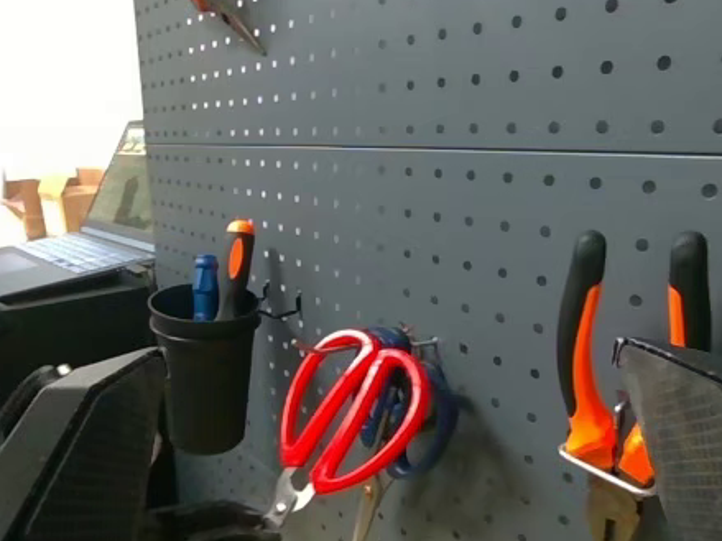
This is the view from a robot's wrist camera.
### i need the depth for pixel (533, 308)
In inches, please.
12.2 in

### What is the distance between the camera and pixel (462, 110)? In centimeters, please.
32.4 cm

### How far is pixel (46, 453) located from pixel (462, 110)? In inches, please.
11.3 in

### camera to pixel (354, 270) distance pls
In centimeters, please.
41.4 cm

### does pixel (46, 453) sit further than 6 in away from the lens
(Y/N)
N

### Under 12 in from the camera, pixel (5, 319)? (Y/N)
N

